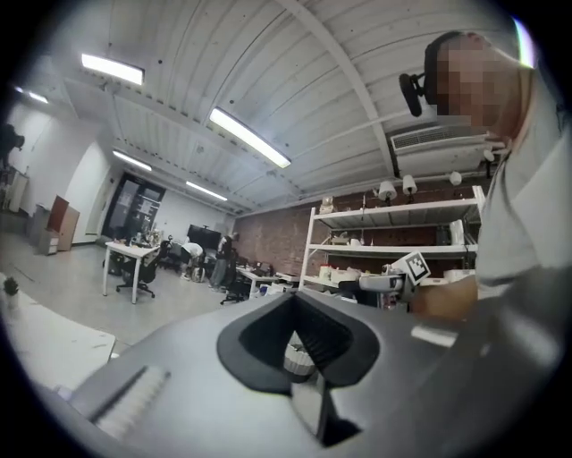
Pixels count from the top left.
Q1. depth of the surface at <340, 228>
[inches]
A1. 86.7

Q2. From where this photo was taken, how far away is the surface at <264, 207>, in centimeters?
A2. 422.8

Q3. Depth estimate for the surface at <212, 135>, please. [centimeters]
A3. 178.0

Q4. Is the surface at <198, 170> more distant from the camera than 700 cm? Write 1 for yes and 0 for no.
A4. 0

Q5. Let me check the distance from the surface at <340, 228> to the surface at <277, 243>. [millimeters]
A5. 1653

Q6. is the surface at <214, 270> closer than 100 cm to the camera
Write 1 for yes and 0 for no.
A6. 0

